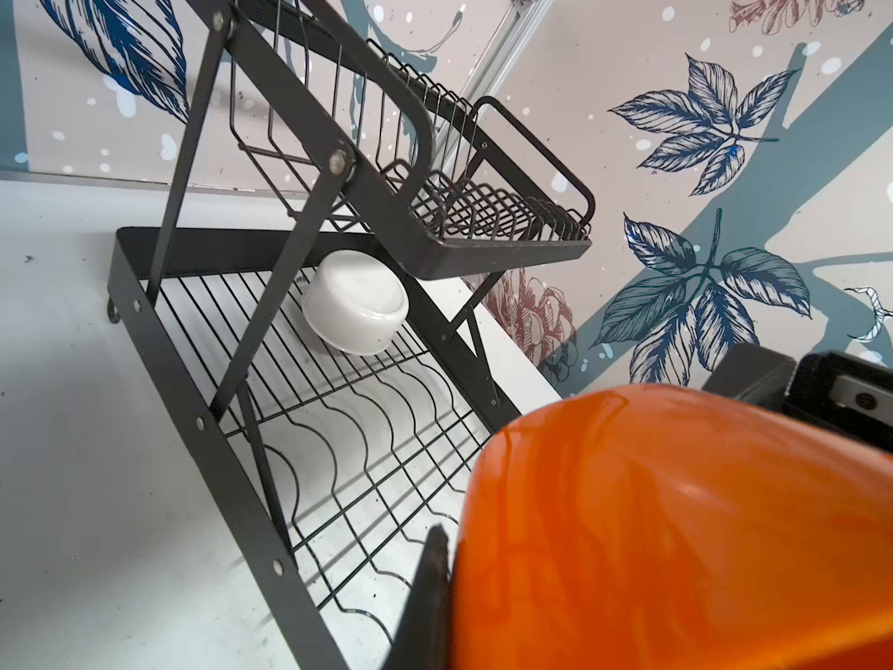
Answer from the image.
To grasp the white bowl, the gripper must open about 9.7 cm.
